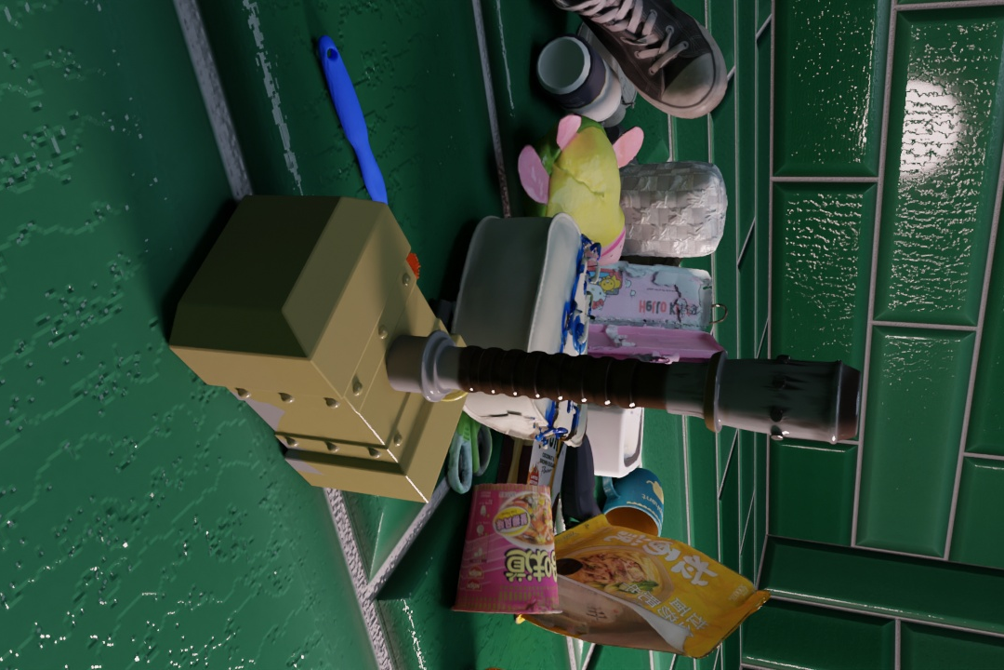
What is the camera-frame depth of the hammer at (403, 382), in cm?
45.5
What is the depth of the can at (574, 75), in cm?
87.9
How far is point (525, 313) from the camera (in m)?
0.700
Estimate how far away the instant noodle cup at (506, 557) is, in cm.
75.8
